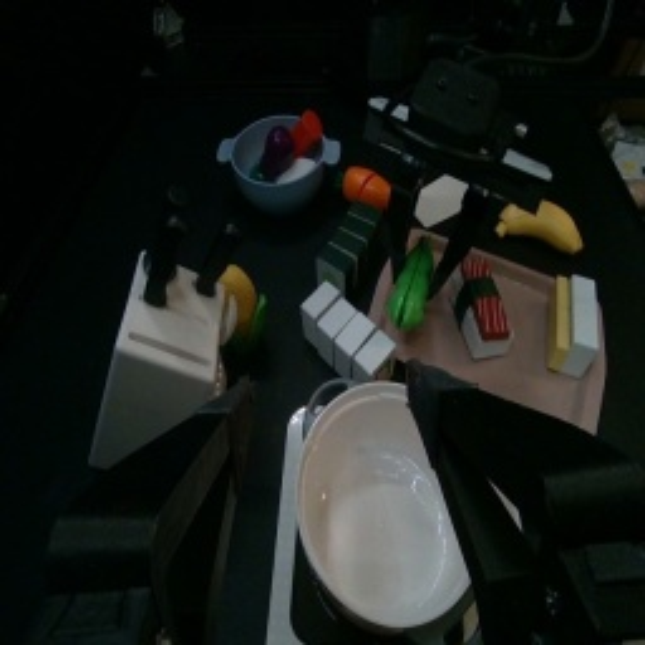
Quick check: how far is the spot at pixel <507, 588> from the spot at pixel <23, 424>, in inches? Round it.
17 in
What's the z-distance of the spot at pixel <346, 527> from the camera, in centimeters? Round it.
27 cm
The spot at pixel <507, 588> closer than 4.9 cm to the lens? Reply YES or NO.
NO
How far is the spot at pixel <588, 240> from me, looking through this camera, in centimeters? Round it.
46 cm
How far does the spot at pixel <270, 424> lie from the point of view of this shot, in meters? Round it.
0.36 m
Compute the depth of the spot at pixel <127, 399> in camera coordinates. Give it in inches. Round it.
10 in
